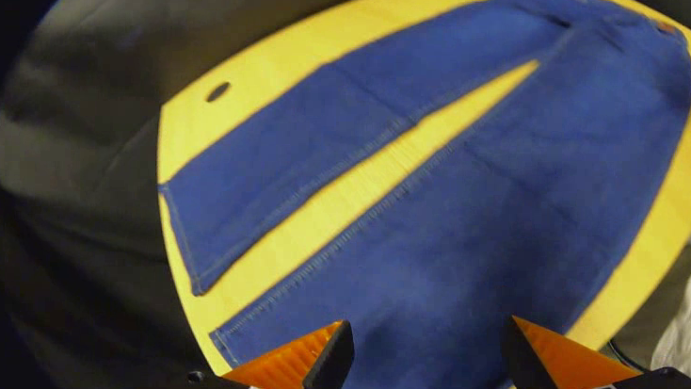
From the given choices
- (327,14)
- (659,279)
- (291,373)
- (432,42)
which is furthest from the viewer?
(327,14)

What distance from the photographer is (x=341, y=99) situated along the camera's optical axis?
1.096 feet

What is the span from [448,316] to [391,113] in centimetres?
22.6

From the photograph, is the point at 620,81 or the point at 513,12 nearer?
the point at 620,81

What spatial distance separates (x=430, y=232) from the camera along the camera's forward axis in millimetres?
219

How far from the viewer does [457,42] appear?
1.136ft

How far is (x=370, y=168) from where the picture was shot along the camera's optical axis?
10.66 inches

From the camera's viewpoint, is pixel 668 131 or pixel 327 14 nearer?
pixel 668 131

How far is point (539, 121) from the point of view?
0.24 metres

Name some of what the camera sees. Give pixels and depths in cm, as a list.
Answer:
- blue jeans [483, 180]: 22.8 cm
- cuffs [186, 236]: 30.0 cm

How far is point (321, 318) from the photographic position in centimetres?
21.1

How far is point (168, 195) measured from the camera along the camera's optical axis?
347 millimetres

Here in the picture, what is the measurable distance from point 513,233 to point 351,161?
16.0 cm

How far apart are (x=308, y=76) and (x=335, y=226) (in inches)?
9.90

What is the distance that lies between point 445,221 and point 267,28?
56.8 centimetres

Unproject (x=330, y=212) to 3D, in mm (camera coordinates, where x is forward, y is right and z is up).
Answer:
(258, -13, -17)

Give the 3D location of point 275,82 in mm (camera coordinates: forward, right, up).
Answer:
(402, -109, 179)

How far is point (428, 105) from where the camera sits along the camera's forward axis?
29.3 cm
